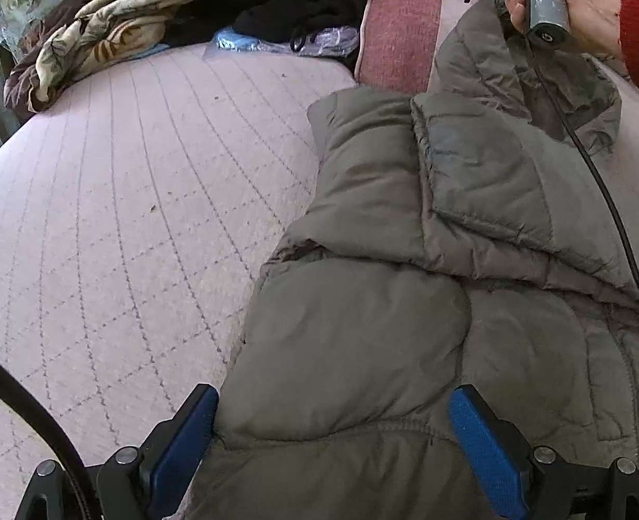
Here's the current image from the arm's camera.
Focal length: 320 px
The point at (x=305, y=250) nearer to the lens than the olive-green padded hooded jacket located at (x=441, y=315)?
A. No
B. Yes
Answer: A.
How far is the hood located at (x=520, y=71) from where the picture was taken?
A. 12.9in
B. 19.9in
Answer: A.
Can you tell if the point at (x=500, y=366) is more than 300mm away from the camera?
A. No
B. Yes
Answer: A.
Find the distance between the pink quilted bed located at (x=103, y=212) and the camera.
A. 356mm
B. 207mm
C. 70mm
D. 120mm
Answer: B.
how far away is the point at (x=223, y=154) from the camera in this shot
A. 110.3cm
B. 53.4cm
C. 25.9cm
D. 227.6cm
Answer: C.
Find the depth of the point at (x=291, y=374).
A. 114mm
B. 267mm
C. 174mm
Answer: A.
